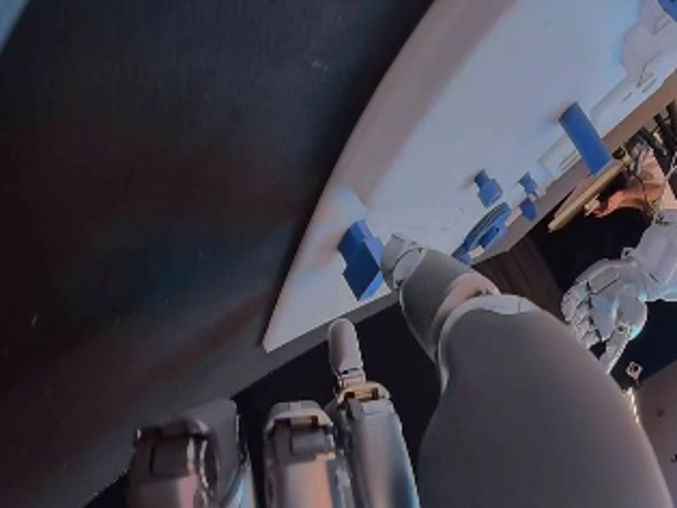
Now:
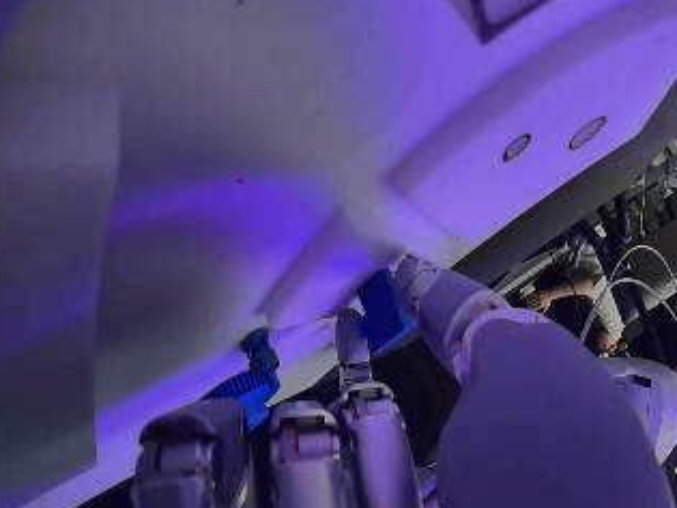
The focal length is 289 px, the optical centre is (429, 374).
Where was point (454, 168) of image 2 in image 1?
[610, 108]
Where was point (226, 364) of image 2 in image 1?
[509, 191]
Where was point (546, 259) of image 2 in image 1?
[609, 171]
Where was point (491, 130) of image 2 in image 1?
[622, 95]
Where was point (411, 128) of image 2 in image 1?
[603, 96]
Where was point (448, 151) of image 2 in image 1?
[610, 103]
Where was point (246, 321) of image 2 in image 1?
[533, 164]
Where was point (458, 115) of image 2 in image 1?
[613, 91]
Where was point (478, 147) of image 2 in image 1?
[618, 101]
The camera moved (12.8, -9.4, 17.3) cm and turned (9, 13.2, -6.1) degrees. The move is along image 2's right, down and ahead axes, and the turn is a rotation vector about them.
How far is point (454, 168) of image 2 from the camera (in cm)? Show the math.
In image 1: (610, 108)
Lens distortion: too large to triangulate
Depth: about 8.6 cm
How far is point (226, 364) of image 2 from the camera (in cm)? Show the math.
In image 1: (509, 191)
Lens distortion: too large to triangulate
Depth: about 12.1 cm
